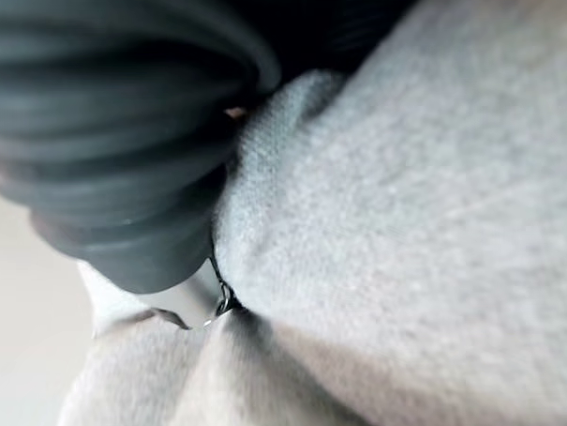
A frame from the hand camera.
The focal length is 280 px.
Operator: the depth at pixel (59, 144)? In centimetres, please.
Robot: About 3.5 cm from the camera.
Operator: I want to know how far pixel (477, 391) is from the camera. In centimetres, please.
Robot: Estimated at 3.6 cm.
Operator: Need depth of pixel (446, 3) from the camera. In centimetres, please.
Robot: Close to 3.4 cm.
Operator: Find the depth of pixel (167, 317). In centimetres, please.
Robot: Its depth is about 7.3 cm.
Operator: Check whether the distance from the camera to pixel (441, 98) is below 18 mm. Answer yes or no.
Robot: no
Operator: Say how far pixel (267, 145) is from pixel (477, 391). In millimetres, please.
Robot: ~49 mm
